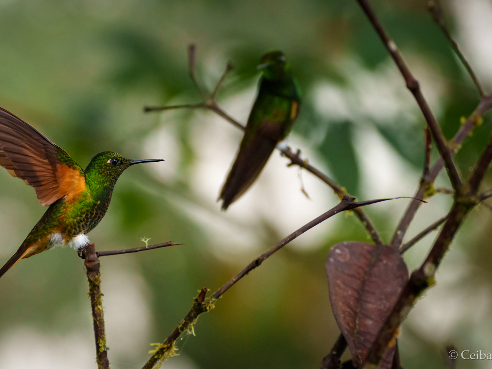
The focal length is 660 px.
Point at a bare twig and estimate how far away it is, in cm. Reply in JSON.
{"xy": [284, 151], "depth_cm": 41.1}
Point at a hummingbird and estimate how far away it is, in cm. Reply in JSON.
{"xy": [47, 180], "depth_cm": 31.8}
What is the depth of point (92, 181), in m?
0.337
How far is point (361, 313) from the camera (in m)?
0.308
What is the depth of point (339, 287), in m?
0.310
